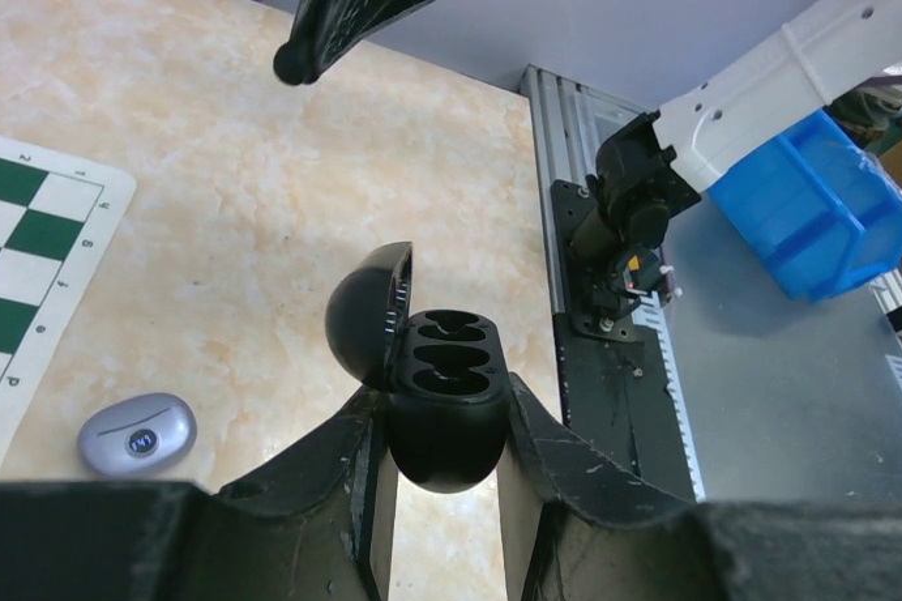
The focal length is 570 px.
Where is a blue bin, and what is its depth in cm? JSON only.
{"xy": [817, 212], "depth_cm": 62.1}
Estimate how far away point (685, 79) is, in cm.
77.0
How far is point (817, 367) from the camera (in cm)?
63.2
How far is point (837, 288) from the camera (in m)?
0.630
